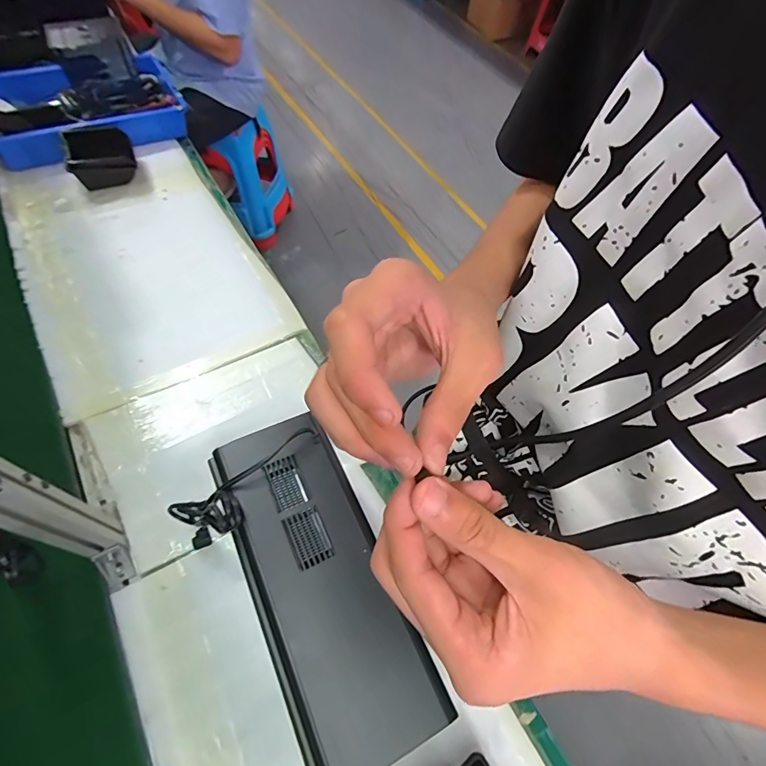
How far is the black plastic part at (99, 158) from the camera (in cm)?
100.8
